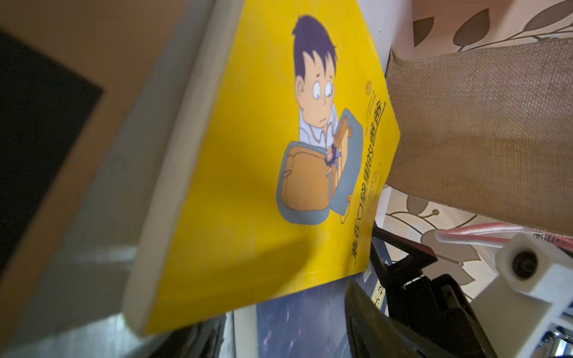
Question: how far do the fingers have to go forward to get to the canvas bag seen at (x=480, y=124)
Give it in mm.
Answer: About 175 millimetres

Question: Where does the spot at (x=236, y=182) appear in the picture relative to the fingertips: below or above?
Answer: Above

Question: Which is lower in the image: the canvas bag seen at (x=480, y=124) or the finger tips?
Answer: The finger tips

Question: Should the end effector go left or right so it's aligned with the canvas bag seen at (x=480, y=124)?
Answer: Right

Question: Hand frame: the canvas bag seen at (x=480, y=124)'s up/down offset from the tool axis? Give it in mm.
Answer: 35 millimetres up

